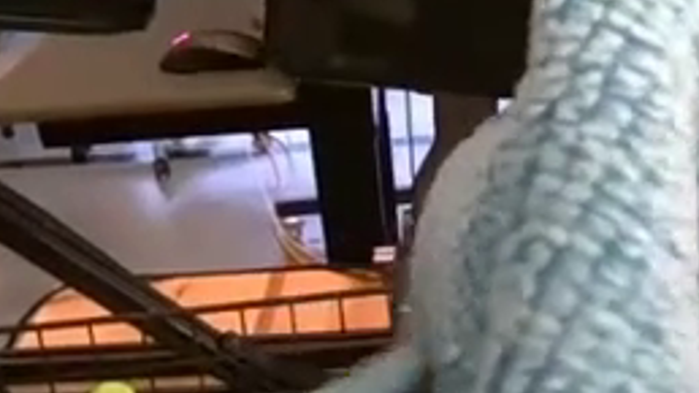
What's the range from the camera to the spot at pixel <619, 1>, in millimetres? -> The camera is 77 millimetres from the spot at pixel <619, 1>.
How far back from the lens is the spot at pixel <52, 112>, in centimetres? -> Roughly 99.7 centimetres.
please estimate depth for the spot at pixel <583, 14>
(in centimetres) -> Roughly 7.7 centimetres.
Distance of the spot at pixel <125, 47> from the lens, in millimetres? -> The spot at pixel <125, 47> sits about 1151 millimetres away.
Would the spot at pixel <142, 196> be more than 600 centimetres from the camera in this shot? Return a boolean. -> False
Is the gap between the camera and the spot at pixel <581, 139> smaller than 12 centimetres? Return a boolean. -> True
